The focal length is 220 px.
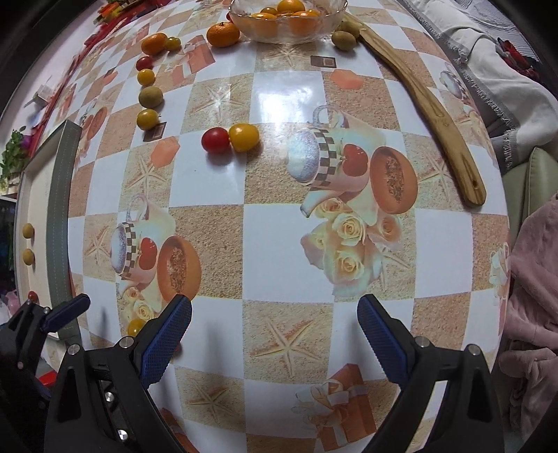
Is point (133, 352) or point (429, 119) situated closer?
point (133, 352)

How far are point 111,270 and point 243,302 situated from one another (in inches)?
5.28

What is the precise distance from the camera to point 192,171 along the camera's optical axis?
154mm

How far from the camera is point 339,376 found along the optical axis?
12.9 cm

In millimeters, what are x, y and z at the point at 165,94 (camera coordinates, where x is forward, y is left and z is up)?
(167, 114, 151)

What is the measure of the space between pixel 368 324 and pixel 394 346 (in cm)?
3.0

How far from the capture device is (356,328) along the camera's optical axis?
0.431 ft

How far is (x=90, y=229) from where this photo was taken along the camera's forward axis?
0.165m

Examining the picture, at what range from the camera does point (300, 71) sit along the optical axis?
0.499 feet

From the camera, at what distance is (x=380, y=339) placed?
0.258 ft

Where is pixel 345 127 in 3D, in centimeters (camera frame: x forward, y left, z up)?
(14.3, -5.5, 8.5)

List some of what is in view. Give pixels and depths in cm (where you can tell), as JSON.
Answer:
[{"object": "glass bowl", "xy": [243, 25]}, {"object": "red tomato", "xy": [215, 140], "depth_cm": 13.7}, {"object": "long wooden spatula", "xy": [432, 111], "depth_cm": 12.3}, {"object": "yellow tomato", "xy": [243, 137], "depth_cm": 13.4}, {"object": "orange", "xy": [223, 34]}]

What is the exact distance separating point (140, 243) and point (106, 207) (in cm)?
6.4

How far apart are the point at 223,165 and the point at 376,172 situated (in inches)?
4.48

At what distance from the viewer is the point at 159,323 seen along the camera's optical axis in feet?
0.260

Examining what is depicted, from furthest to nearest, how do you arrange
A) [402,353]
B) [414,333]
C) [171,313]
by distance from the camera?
[414,333]
[171,313]
[402,353]

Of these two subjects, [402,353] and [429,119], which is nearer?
[402,353]

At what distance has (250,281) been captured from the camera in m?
0.143
